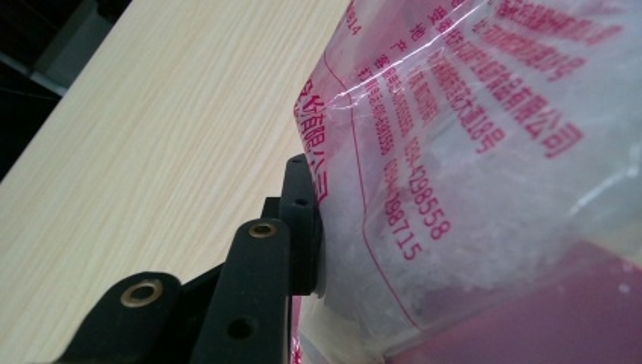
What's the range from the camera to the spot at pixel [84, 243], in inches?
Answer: Approximately 9.9 inches.
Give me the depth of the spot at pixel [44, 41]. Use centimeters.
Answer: Approximately 132.1 centimeters.
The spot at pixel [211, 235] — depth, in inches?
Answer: Approximately 7.8 inches.
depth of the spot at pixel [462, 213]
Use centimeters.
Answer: Approximately 6.1 centimeters.
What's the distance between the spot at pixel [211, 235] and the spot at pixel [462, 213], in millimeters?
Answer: Approximately 167 millimeters.
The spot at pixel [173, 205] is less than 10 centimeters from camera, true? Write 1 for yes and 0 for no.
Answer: 0
